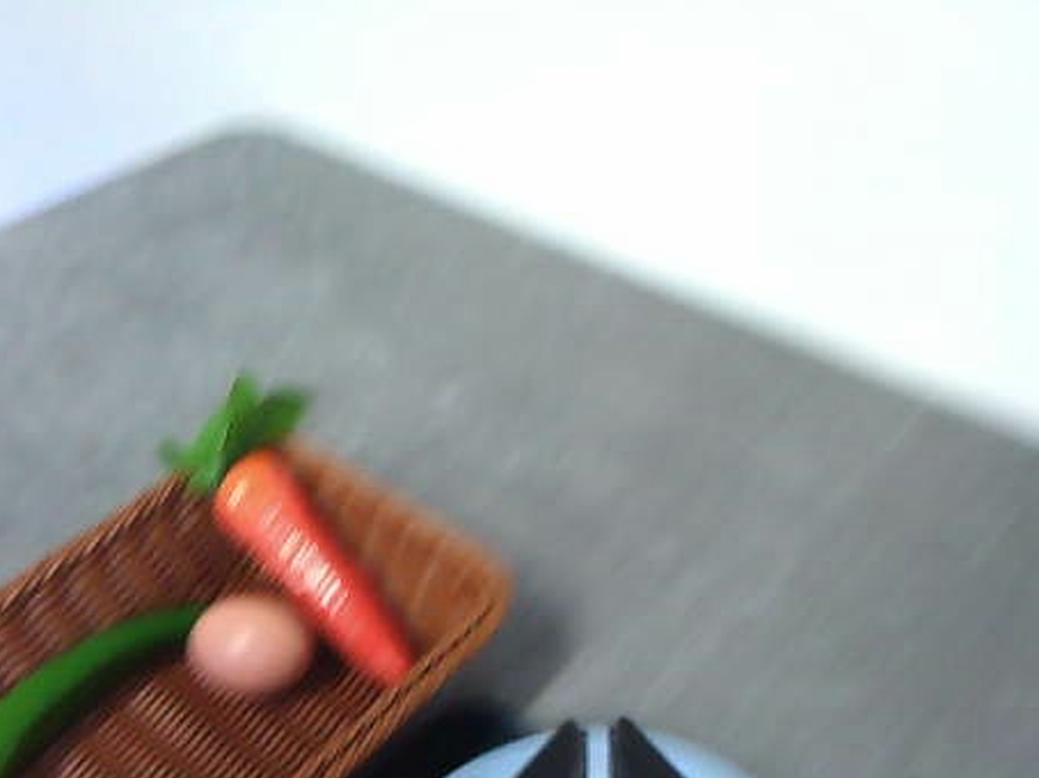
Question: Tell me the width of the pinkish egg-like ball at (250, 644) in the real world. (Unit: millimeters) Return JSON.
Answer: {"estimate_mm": 58}

